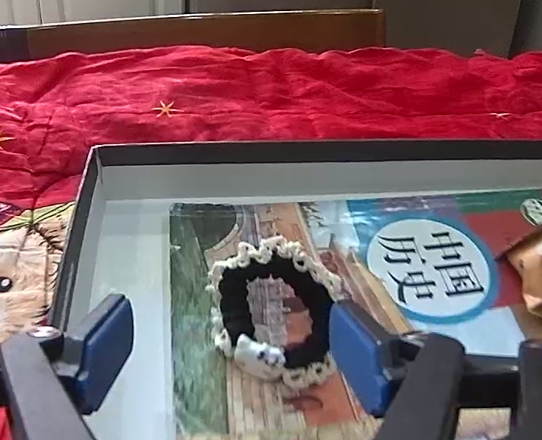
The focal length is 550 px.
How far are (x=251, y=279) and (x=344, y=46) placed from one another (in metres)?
0.391

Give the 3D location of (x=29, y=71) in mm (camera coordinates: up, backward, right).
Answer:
(127, -433, -209)

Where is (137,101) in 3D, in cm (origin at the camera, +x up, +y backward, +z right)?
(9.0, -40.5, -10.2)

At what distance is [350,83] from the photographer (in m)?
0.458

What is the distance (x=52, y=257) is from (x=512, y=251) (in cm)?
26.2

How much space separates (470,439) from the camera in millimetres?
218

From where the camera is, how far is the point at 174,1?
61.00 inches

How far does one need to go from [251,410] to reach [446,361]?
15.0 cm

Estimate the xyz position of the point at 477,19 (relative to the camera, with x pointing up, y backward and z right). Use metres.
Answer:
(0.534, -1.354, 0.570)

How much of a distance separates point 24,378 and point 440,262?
0.256 meters

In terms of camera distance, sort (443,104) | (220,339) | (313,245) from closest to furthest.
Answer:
(220,339)
(313,245)
(443,104)

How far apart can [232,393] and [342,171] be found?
156mm

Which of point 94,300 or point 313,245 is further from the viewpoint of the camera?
point 313,245

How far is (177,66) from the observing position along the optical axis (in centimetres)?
44.9

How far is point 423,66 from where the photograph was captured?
0.489m

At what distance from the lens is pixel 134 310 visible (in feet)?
0.862

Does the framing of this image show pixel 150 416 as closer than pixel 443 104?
Yes

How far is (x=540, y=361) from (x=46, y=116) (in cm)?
38.0

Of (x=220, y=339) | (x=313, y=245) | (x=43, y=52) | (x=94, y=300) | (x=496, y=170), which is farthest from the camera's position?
(x=43, y=52)

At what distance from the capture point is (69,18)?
60.10 inches

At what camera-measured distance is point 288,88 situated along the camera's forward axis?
1.466 ft

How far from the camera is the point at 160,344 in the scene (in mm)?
249
